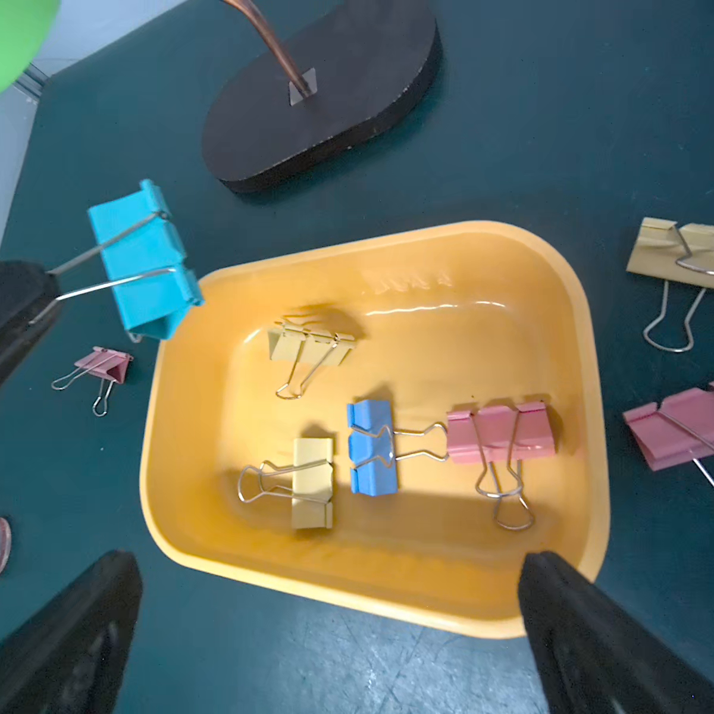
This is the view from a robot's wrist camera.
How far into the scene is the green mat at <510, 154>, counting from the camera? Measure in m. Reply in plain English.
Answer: The green mat at <510, 154> has a depth from the camera of 0.268 m.
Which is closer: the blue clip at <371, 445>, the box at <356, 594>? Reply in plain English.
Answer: When the blue clip at <371, 445> and the box at <356, 594> are compared by distance to the camera, the closer is the box.
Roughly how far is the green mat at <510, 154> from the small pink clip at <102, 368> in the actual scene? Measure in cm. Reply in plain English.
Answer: The vector from the green mat at <510, 154> to the small pink clip at <102, 368> has a length of 38.1 cm.
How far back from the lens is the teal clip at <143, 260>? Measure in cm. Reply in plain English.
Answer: Along the camera's viewing axis, the teal clip at <143, 260> is 13.8 cm out.
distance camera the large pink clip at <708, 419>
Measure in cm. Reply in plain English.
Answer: The large pink clip at <708, 419> is at a depth of 18.1 cm.
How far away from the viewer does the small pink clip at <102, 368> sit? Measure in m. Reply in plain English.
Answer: Seen from the camera, the small pink clip at <102, 368> lies at a depth of 0.384 m.
